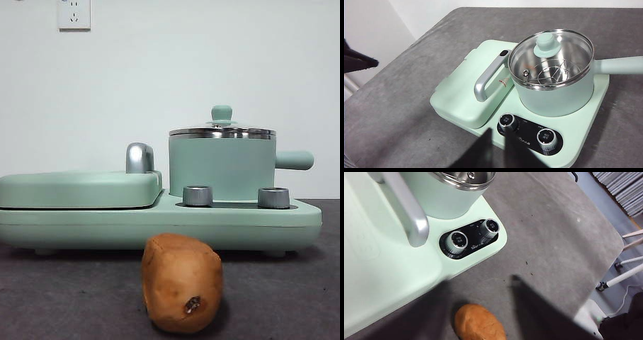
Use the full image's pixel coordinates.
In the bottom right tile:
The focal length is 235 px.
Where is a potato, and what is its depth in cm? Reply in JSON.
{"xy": [481, 328], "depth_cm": 34.5}
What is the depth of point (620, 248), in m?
0.803
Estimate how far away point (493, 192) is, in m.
0.620
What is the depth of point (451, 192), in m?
0.350
